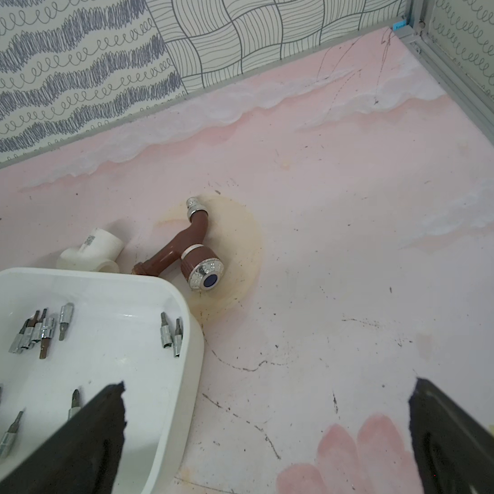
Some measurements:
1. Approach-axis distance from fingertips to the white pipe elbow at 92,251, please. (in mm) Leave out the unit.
218
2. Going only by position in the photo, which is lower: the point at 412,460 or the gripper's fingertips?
the point at 412,460
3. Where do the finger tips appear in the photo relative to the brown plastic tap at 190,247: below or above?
below
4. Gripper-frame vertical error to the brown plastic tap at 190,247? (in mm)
down 70
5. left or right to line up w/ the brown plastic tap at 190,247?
left
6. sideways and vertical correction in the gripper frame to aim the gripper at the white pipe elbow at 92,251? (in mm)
left 188, down 83
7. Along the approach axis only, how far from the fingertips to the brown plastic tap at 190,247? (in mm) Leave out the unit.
204
